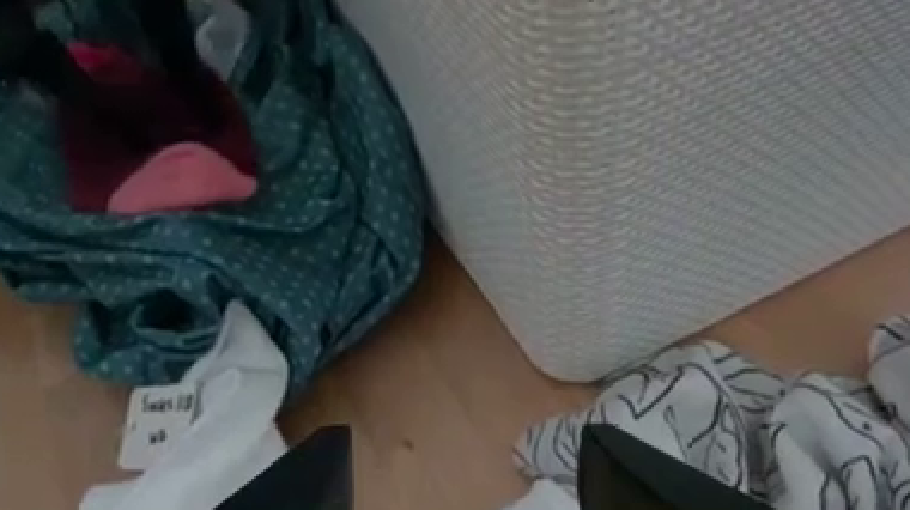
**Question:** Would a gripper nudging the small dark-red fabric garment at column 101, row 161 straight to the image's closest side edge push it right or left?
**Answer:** left

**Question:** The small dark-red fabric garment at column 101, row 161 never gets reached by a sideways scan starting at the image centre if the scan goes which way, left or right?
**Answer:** right

